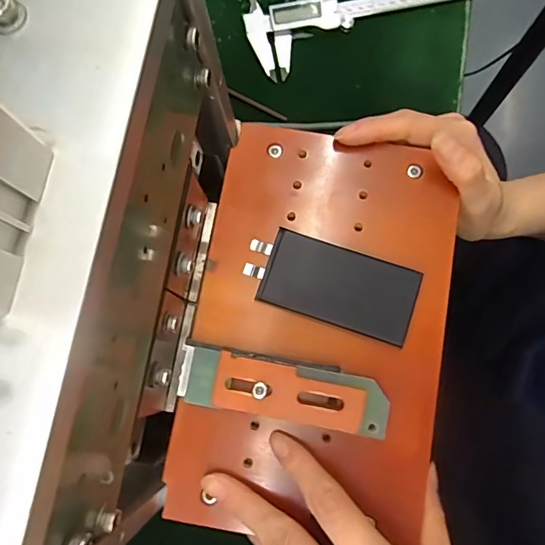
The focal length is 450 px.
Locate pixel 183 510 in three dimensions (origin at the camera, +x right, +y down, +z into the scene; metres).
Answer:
(-0.047, 0.126, 0.237)

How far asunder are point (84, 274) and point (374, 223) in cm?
17.8

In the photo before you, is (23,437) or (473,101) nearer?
(23,437)

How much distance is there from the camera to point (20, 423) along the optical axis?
120 mm

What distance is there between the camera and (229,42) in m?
0.42

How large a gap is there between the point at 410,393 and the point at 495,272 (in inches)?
8.15

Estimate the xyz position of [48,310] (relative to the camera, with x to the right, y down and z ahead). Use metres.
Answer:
(-0.062, 0.011, 0.128)

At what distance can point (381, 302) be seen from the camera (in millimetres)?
252

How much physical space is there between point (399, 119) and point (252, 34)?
0.21 meters

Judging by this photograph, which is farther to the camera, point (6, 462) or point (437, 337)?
point (437, 337)

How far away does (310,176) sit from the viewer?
27.3 centimetres

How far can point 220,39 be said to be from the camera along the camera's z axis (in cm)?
42.4

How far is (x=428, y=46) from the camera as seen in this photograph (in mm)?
410

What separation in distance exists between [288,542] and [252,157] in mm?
210

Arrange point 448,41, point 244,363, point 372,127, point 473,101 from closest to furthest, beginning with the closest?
point 244,363 < point 372,127 < point 448,41 < point 473,101

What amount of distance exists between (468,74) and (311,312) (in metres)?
0.77

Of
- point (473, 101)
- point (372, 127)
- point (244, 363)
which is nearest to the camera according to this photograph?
point (244, 363)

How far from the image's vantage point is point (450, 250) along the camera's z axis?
0.855ft

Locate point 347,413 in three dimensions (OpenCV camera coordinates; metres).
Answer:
(0.039, 0.073, 0.233)

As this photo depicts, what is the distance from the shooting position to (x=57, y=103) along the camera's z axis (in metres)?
0.14

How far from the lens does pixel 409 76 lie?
403 mm

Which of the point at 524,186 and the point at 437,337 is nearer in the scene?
the point at 437,337

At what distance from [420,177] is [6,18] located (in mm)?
213
